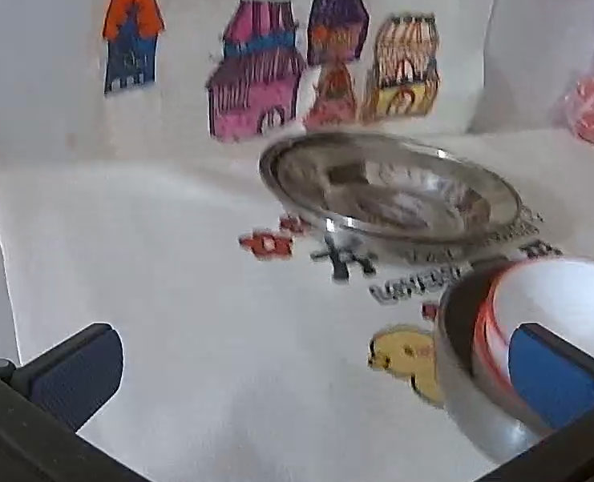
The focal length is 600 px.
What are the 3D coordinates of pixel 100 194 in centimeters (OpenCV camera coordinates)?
(-12.7, -2.9, 37.4)

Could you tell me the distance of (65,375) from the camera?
0.107m

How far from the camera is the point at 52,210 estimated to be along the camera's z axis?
0.348m

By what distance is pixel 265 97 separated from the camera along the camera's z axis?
0.457 m

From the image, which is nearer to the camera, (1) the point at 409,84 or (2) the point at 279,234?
(2) the point at 279,234

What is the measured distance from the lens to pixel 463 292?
24.3cm

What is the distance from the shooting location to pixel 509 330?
22.1 cm

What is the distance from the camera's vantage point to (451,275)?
0.351 m

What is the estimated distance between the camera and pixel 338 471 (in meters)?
0.219

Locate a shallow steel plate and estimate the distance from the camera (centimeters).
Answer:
[389, 186], 42.4 centimeters

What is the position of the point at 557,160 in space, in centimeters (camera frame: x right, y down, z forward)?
(25.7, -7.6, 55.0)

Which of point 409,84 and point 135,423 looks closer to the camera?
point 135,423

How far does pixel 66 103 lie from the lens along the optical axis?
38.1 centimetres

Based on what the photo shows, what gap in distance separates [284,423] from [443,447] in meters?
0.066

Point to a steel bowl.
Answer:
(478, 395)

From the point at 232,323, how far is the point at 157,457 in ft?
0.294

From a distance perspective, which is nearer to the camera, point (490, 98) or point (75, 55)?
point (75, 55)

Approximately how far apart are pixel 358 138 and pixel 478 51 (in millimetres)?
194

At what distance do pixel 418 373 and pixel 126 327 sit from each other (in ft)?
0.454
